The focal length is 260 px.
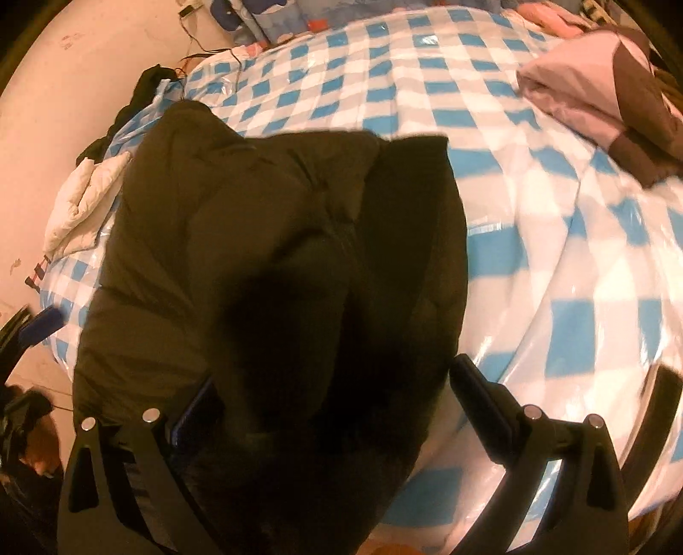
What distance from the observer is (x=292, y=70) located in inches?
19.97

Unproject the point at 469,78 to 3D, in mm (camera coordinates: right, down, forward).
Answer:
(226, -371, 315)

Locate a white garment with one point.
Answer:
(81,192)

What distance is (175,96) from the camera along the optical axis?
56.4 centimetres

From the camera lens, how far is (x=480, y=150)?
0.233 metres

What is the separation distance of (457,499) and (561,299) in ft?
0.507

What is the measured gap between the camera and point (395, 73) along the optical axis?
0.356m

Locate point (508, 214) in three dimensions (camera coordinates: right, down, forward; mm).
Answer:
(140, -61, 186)

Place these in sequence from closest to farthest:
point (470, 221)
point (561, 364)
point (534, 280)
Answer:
point (561, 364) → point (534, 280) → point (470, 221)

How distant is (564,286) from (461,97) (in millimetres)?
318

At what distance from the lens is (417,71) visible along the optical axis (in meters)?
0.345

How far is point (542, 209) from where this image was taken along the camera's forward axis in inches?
6.88

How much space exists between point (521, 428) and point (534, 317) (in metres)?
0.117

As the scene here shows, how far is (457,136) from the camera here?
0.250 m

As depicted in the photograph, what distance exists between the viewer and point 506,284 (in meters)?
0.163

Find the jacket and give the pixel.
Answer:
(256, 235)

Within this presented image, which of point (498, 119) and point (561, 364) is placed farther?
point (498, 119)

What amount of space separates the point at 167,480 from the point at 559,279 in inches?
9.28

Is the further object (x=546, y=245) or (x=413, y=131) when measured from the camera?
(x=413, y=131)
